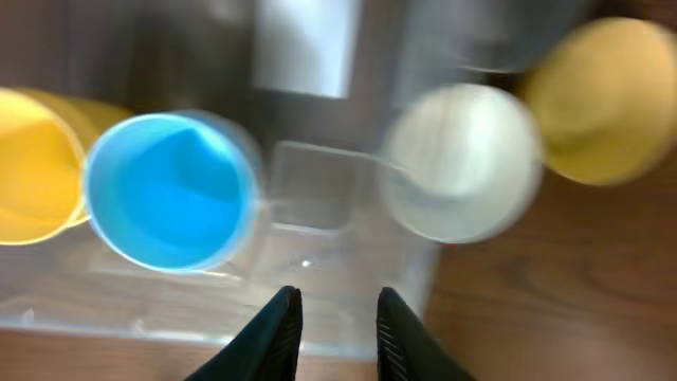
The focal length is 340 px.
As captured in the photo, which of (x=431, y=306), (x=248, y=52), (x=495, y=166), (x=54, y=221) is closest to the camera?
(x=54, y=221)

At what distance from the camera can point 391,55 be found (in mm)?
278

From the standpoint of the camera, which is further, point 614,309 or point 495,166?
point 614,309

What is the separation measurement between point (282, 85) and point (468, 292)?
262mm

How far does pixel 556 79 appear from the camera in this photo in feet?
0.967

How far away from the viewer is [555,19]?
281 mm

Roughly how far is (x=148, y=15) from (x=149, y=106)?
0.067m

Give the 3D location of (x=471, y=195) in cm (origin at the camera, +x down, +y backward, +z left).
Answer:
(0.5, -30.5, -12.1)

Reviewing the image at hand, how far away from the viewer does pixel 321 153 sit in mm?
293

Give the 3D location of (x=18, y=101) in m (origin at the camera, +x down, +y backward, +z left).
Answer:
(-0.046, -0.177, 0.165)

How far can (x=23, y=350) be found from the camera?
1.027 ft

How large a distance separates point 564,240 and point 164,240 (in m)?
0.351

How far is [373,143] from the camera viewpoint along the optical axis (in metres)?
0.294

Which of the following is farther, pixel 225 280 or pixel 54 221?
pixel 225 280

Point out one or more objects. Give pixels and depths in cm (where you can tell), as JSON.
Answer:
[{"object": "white bowl", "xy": [460, 159], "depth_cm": 30.2}, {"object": "yellow bowl", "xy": [603, 101], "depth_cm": 30.2}, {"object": "white label", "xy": [302, 48], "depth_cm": 27.0}, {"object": "blue cup", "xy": [170, 191]}, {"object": "grey bowl", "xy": [497, 33], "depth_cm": 28.1}]

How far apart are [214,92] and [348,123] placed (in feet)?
0.364

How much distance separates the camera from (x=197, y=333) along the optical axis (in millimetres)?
324

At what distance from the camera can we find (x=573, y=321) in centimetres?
35.7
